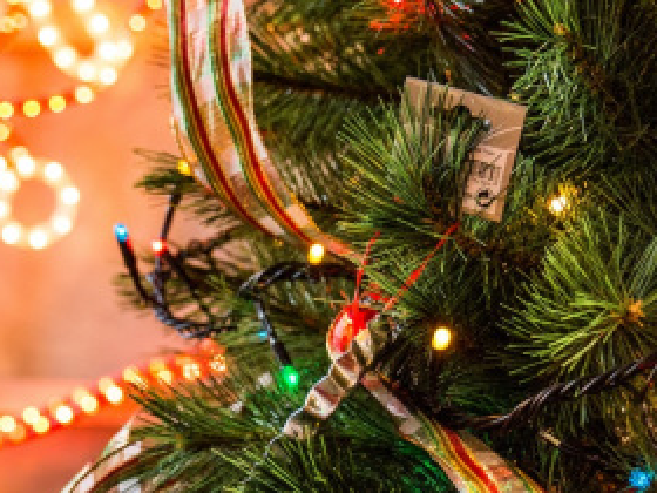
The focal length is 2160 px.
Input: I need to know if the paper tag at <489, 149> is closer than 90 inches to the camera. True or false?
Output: true
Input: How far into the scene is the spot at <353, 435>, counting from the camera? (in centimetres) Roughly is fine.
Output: 103
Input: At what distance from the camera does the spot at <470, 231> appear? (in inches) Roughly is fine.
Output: 38
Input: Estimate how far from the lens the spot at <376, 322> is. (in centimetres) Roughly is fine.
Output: 96
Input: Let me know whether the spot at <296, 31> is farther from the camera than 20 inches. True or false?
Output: true
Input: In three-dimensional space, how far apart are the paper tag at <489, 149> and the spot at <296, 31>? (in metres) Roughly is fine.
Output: 0.26
